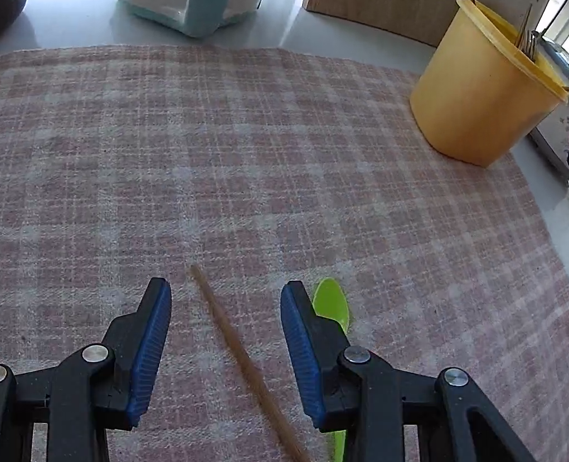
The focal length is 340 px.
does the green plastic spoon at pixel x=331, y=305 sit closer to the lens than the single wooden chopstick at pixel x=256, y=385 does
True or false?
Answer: false
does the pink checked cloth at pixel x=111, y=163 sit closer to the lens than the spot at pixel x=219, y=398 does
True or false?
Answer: false
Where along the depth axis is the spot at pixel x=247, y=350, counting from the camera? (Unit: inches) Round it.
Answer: Maybe 7 in.
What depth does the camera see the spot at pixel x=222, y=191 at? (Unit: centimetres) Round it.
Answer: 22 cm.
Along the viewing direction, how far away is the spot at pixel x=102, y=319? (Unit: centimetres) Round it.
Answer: I'd estimate 16 cm.
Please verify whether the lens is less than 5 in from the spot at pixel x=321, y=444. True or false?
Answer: false
